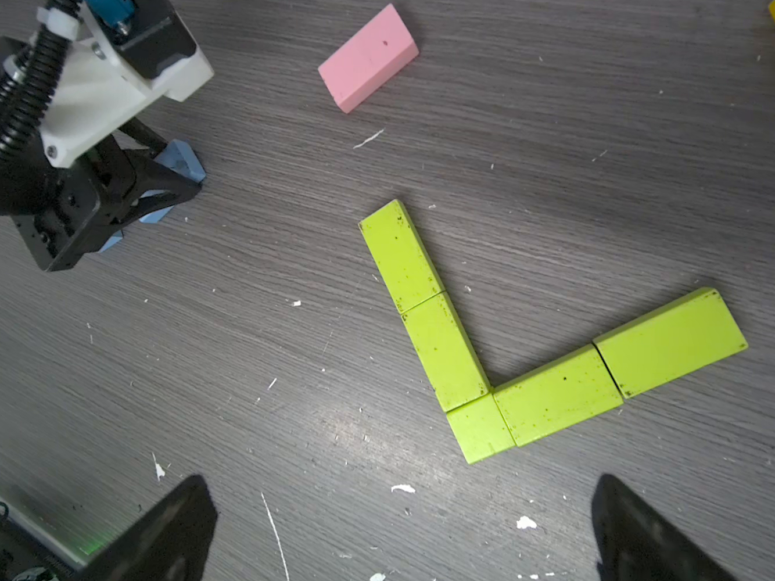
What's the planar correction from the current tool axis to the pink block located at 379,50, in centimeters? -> 2.2 centimeters left / 9.3 centimeters up.
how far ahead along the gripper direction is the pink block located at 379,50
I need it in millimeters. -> Approximately 210 millimeters.
